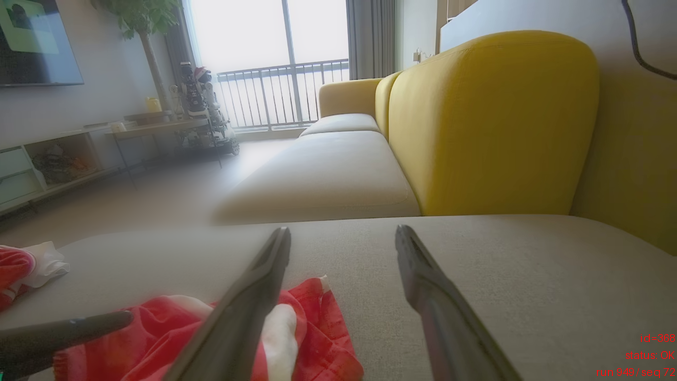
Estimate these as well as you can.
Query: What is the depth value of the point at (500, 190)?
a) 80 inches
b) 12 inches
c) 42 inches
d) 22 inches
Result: d) 22 inches
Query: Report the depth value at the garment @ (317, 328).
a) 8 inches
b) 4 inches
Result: a) 8 inches
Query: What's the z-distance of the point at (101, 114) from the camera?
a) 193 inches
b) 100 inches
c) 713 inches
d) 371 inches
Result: b) 100 inches
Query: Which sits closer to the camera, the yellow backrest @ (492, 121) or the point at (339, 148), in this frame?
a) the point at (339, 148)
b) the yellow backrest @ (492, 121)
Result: b) the yellow backrest @ (492, 121)
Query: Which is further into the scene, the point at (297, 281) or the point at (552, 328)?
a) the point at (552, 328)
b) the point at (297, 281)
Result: b) the point at (297, 281)
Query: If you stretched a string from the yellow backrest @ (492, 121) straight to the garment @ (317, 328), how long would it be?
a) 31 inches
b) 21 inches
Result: b) 21 inches
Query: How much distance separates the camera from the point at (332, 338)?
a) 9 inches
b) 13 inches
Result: a) 9 inches
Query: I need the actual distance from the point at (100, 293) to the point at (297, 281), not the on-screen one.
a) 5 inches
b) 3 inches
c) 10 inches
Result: c) 10 inches
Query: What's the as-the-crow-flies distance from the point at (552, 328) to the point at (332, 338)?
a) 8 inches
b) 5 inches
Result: a) 8 inches
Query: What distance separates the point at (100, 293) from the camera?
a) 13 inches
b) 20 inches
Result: a) 13 inches
